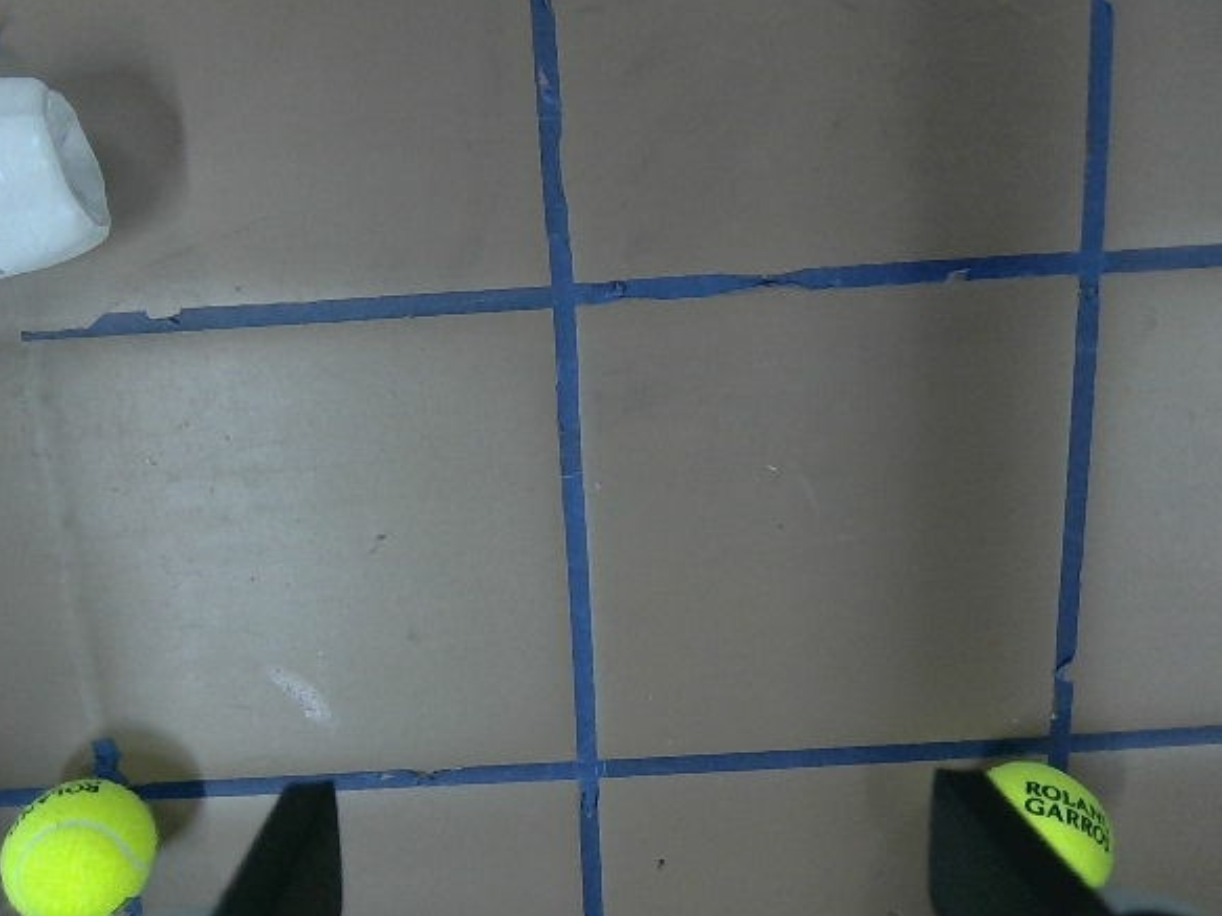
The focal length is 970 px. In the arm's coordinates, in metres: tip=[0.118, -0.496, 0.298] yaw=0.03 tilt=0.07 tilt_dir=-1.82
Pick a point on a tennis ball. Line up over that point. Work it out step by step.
Tennis ball: pixel (78, 852)
Going straight down, the gripper lands at: (596, 468)
Offset right in the picture ~ -0.238 m
Offset up in the picture ~ -0.166 m
Picture right, in the arm's axes = (cos(yaw), sin(yaw)) = (cos(0.03), sin(0.03)) = (1.000, 0.030)
Picture up, in the arm's axes = (-sin(yaw), cos(yaw)) = (-0.030, 1.000)
Move = offset right * picture right + offset up * picture up = -0.238 * (1.000, 0.030) + (-0.166) * (-0.030, 1.000) = (-0.233, -0.173) m
Target = tip + move = (0.118, -0.496) + (-0.233, -0.173) = (-0.115, -0.669) m
Distance to move = sqrt((-0.233)**2 + (-0.173)**2) = 0.290 m
Lined up before the move (within 0.02 m)? 0.290 >= 0.02, so no
